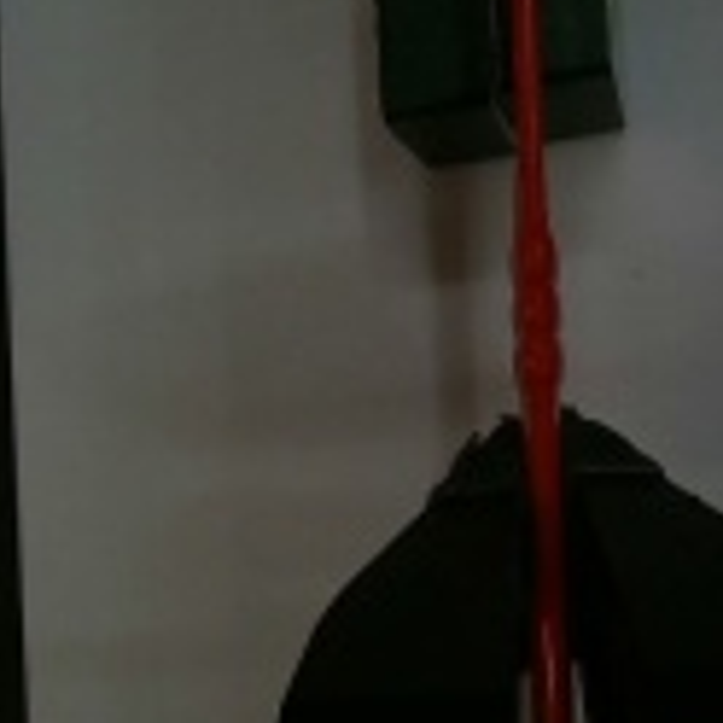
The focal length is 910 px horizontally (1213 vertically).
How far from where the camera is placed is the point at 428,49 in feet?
0.522

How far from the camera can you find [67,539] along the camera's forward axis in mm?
224

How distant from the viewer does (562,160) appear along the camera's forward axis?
0.184 m

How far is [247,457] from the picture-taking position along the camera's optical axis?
8.20 inches

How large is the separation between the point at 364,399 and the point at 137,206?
0.066 meters

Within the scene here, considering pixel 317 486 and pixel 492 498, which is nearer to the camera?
pixel 492 498

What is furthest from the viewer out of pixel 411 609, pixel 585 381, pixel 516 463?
pixel 585 381

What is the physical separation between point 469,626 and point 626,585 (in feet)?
0.052

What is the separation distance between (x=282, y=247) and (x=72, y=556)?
7.4 centimetres

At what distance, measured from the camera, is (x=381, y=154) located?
20.1cm

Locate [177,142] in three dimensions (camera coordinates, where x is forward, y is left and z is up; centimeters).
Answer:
(21.8, 4.2, 3.8)

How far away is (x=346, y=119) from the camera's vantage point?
0.204 metres

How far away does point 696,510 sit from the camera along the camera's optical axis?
97 mm

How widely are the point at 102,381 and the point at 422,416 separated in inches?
3.07

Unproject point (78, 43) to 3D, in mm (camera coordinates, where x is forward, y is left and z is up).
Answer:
(229, 67, 57)

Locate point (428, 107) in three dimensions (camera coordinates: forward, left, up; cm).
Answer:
(16.0, -1.2, 3.3)

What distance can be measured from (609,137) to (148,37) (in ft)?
0.361

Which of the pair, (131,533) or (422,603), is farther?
(131,533)

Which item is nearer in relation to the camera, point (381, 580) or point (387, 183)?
point (381, 580)

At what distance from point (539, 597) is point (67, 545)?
0.148 meters

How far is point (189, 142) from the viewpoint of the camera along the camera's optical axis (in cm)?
21.7

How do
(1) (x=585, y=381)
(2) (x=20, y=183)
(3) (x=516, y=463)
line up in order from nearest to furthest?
(3) (x=516, y=463) < (1) (x=585, y=381) < (2) (x=20, y=183)

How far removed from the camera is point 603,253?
0.181 m
